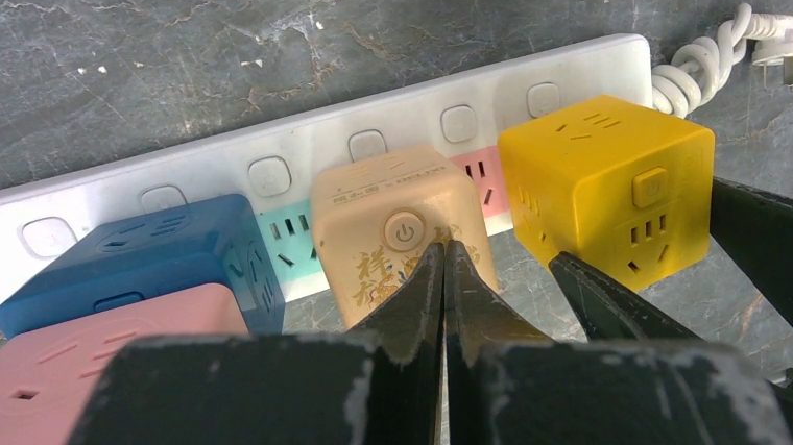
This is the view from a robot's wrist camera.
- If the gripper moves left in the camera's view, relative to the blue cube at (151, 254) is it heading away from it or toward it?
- Toward it
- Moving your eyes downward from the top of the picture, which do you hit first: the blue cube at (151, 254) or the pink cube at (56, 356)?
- The blue cube
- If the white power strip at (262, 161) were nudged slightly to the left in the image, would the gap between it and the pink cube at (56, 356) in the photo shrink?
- Yes
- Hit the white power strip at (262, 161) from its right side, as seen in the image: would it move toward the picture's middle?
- No
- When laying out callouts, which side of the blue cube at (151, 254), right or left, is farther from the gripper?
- Left
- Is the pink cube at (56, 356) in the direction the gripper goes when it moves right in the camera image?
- No
